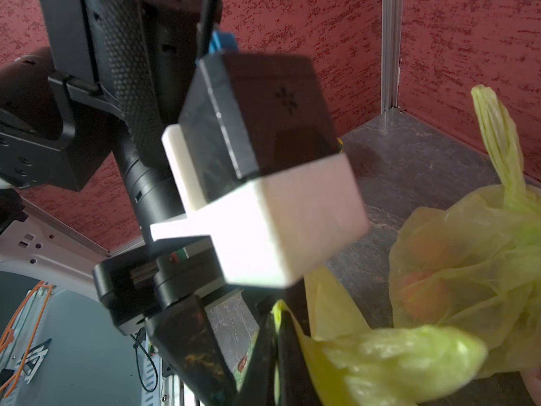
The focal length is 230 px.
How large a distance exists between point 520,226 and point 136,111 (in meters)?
0.332

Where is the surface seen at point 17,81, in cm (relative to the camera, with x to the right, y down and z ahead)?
(-14.3, -6.4, 12.8)

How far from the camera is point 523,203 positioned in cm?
22.5

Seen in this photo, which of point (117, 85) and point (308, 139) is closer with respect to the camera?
point (308, 139)

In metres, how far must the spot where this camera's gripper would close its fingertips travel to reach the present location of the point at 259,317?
0.059

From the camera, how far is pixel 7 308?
0.713 m

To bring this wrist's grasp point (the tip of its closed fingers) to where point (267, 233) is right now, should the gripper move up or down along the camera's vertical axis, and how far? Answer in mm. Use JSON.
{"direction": "up", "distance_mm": 44}

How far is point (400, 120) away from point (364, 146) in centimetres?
13.4

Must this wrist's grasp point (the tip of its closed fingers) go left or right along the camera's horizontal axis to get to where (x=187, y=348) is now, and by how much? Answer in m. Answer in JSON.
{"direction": "left", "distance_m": 0.033}

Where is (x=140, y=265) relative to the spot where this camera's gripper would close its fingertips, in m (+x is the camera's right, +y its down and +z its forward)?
(-0.057, -0.024, 0.003)

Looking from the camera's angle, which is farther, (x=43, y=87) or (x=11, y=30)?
(x=11, y=30)

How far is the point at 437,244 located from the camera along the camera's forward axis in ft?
0.952

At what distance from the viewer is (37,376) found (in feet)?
1.807

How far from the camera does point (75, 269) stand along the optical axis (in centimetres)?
33.5

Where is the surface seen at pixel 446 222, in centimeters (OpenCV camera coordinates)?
(21.2, 2.1, 27.4)

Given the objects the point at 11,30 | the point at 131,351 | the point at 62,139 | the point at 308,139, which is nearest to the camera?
the point at 308,139

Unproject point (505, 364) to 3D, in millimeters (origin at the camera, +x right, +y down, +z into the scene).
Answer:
(246, 157, 240)

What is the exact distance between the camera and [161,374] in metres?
0.452

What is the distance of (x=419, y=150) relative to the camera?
568mm

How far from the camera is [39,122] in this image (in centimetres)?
12.8

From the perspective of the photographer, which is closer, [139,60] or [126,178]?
[139,60]

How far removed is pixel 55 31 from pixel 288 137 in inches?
5.43

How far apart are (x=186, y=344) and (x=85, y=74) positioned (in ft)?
0.441

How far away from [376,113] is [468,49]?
30.5 centimetres

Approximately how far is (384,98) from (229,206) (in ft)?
2.667

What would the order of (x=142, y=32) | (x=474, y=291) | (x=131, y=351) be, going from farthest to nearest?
(x=131, y=351)
(x=474, y=291)
(x=142, y=32)

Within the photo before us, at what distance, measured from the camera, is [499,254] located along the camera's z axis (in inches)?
9.31
